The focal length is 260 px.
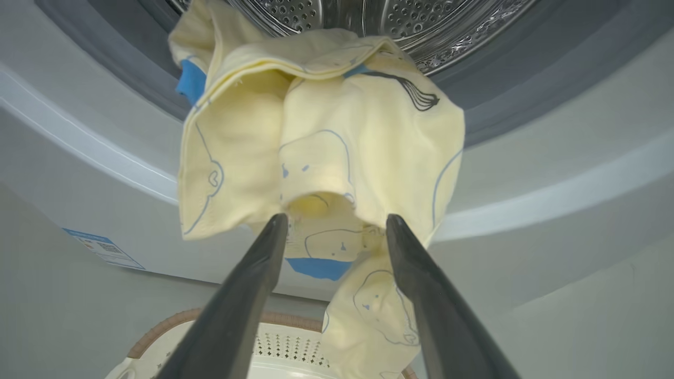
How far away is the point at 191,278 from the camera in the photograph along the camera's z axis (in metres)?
0.406

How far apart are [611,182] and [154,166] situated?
1.131 ft

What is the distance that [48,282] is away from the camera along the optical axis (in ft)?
1.268

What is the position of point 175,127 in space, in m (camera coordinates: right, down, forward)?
(-0.119, -0.041, 0.190)

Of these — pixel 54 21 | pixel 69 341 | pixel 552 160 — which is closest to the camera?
pixel 54 21

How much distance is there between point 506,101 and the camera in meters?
0.145

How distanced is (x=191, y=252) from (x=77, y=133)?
7.20 inches

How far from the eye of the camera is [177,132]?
0.193 m

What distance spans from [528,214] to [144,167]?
1.049ft

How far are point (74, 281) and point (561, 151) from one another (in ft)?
2.081

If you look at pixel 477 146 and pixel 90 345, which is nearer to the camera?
pixel 477 146

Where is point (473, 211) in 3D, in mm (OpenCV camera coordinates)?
(111, 23, 210)

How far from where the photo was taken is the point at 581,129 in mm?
150

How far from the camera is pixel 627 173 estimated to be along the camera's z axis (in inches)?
5.98

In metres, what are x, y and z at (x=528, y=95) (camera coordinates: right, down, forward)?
(0.106, -0.048, 0.140)

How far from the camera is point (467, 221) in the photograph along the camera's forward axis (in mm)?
214

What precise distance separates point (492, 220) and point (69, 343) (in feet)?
1.844

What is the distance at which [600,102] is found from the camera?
0.451 ft

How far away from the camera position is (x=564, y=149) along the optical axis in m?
0.161

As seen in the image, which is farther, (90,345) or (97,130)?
(90,345)

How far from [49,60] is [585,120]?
1.066 ft

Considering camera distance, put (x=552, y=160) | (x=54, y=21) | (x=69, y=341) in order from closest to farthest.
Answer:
(x=54, y=21), (x=552, y=160), (x=69, y=341)

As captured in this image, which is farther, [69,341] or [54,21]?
[69,341]
